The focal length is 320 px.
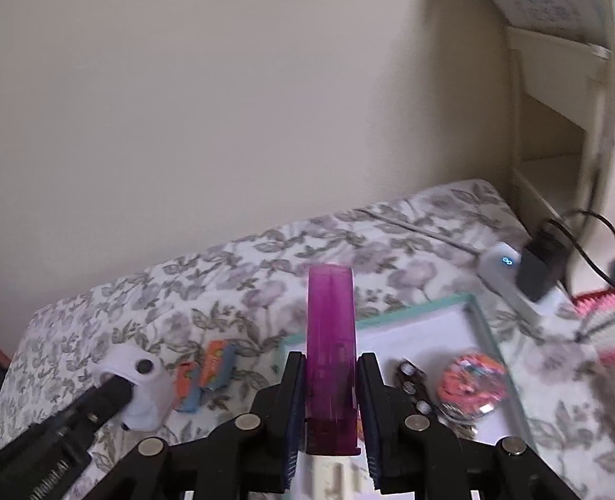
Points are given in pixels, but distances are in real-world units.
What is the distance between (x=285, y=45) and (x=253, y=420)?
48.2cm

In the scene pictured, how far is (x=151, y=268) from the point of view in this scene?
2.085 ft

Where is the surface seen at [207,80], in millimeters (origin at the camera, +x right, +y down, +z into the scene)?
(-158, -266, 435)

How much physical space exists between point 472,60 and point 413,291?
38.6cm

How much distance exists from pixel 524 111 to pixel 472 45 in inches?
5.80

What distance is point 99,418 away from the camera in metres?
0.124

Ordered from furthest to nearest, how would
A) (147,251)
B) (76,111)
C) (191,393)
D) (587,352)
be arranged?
1. (147,251)
2. (76,111)
3. (191,393)
4. (587,352)

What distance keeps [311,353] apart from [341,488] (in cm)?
19.6

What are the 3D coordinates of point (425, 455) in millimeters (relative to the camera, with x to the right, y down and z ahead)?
(28, 48, 61)

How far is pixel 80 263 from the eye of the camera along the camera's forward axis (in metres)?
0.652

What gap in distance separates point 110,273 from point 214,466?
76.9cm

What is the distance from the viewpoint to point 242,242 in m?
0.584

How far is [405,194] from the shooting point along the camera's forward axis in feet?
1.833

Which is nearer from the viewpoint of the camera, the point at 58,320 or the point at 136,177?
the point at 136,177

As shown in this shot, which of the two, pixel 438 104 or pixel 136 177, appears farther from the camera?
pixel 136 177

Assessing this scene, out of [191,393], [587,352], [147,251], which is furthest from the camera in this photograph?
[147,251]

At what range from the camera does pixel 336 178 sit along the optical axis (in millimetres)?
543

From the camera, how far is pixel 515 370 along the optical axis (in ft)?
0.875

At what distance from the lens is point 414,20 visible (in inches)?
14.68

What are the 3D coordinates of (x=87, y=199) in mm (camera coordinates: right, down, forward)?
(-461, -115, 552)

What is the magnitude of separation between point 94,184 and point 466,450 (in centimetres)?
69.2

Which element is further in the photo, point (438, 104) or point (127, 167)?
point (127, 167)

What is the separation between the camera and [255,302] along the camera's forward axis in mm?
462
